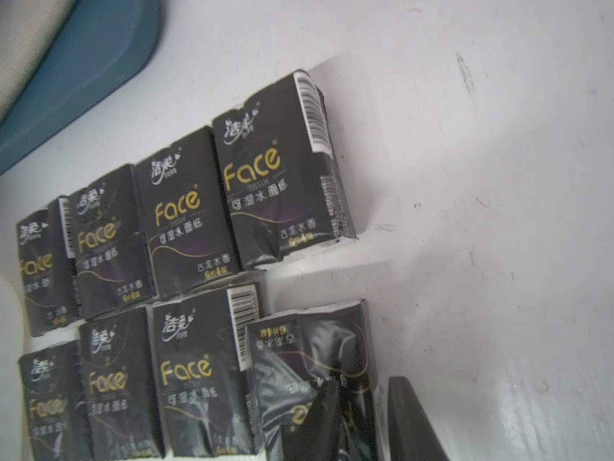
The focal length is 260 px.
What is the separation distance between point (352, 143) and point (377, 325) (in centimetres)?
7.3

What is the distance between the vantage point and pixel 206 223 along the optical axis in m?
0.115

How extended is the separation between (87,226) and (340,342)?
136 mm

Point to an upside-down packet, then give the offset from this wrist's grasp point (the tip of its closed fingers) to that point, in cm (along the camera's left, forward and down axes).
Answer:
(311, 355), offset (1.3, -0.4, -1.4)

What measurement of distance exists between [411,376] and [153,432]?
0.363 ft

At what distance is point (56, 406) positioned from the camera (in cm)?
14.2

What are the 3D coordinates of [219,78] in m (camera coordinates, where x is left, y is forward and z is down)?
(0.043, 0.143, -0.072)

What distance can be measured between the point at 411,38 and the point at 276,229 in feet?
0.298

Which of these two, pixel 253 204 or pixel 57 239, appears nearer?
pixel 253 204

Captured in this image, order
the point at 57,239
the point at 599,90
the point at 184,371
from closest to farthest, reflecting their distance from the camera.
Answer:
the point at 599,90
the point at 184,371
the point at 57,239

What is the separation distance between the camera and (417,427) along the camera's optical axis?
6.1cm

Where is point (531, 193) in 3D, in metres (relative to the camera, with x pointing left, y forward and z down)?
(-0.081, 0.082, -0.013)

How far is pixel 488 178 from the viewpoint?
0.289 feet

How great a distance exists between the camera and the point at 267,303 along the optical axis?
12.4cm

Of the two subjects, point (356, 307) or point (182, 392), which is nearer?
point (356, 307)

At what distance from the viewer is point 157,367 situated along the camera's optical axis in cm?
12.1

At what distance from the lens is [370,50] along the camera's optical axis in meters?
0.110

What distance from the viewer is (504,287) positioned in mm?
84
